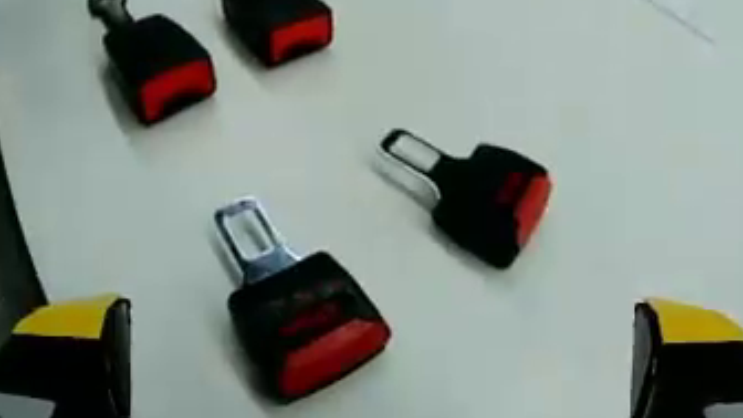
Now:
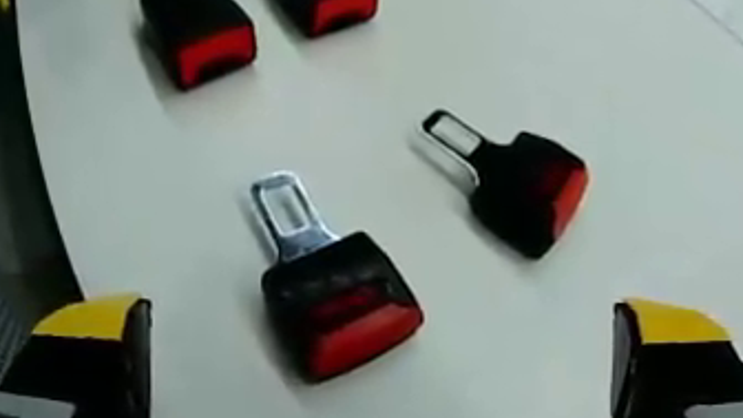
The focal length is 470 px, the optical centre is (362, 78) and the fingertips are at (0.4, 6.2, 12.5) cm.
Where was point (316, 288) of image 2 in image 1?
[280, 307]
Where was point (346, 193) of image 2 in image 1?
[307, 215]
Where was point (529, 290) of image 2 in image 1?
[499, 298]
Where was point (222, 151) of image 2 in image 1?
[186, 181]
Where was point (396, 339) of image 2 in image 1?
[365, 355]
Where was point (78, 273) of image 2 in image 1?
[50, 297]
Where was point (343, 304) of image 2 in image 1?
[309, 322]
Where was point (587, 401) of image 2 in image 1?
[566, 405]
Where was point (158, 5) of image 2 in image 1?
[120, 44]
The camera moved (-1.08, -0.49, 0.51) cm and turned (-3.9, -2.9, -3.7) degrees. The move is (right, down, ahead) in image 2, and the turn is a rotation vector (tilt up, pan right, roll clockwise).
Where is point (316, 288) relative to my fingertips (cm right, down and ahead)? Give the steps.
In image 1: (280, 307)
Lens distortion: too large to triangulate
Depth ≈ 16.0 cm
Right of the camera ≈ -1.7 cm
Down from the camera ≈ 7.7 cm
From the fingertips = (right, down, depth) − fingertips = (-1.7, 7.7, 16.0) − (0.4, 6.2, 12.5) = (-2.1, 1.5, 3.5) cm
Between the fingers? no
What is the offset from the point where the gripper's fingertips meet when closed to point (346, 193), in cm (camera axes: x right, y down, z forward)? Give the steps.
In image 1: (307, 215)
Lens distortion: small
Without the rotation = (307, 215) rotated by (3.9, 2.9, 3.7) degrees = (324, 177)
Disparity in x = 324 − 346 = -22 px
Pixels from centre = 324 − 362 = -38 px
Depth = (focal length × move right − pixels from centre × move ahead) ÷ disparity = (470 × (-1.08) − (-38) × 0.51) ÷ (-22) = (-507.6 − (-19.38)) ÷ (-22) = -488.22 ÷ (-22) = 22.2 cm
Right of the camera = (x − centre x) × depth ÷ focal length = (346 − 362) × 22.2 ÷ 470 = -0.8 cm
Down from the camera = (y − centre y) × depth ÷ focal length = (193 − 78) × 22.2 ÷ 470 = 5.4 cm
From the fingertips = (right, down, depth) − fingertips = (-0.8, 5.4, 22.2) − (0.4, 6.2, 12.5) = (-1.2, -0.8, 9.7) cm
Between the fingers? no
